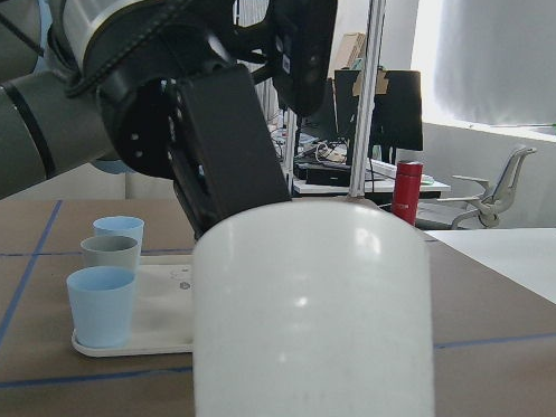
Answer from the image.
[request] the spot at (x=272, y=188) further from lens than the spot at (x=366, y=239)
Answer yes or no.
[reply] Yes.
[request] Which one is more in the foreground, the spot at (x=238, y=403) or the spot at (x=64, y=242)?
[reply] spot at (x=238, y=403)
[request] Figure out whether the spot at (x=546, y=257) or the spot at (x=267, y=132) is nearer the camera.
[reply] spot at (x=267, y=132)
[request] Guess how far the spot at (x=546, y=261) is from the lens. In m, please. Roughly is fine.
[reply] 1.35
